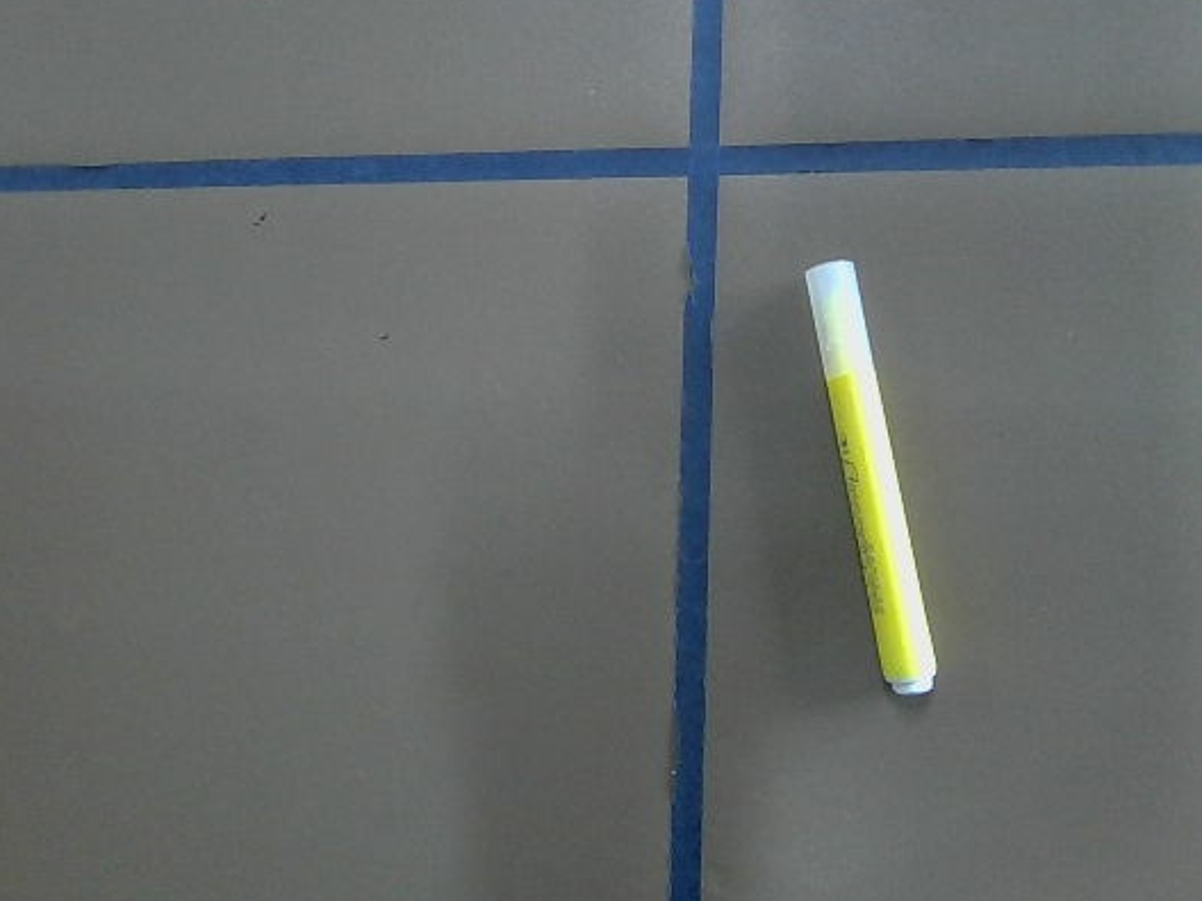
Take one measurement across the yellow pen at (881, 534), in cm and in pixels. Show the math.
Real size ≈ 13.3 cm
Edge pixels: (825, 262), (914, 692)
Apparent size = √((914 - 825)² + (692 - 262)²) = 439 px
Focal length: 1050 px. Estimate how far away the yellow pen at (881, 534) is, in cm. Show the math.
Depth = focal length × real size / apparent size = 1050 × 13.3 / 439 = 31.8 cm
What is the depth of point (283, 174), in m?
0.379
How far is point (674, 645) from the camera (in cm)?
33.7
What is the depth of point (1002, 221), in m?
0.335
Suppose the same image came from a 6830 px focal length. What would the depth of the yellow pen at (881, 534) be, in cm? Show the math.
Depth = focal length × real size / apparent size = 6830 × 13.3 / 439 = 206.9 cm
